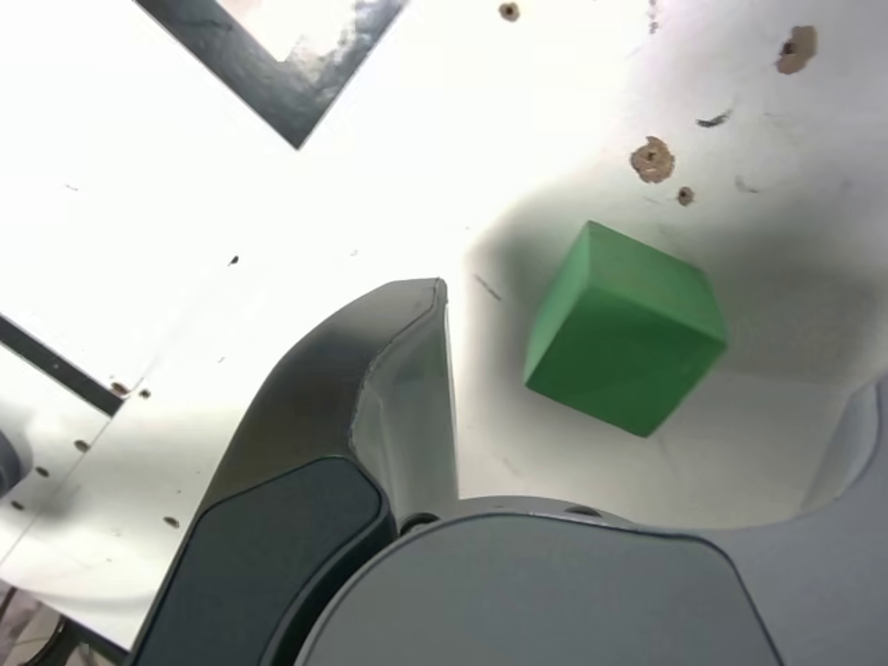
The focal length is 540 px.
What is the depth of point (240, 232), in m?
0.195
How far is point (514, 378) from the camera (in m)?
0.206
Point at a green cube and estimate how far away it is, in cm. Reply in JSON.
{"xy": [627, 333], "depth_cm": 13.6}
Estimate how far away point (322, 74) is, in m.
0.159
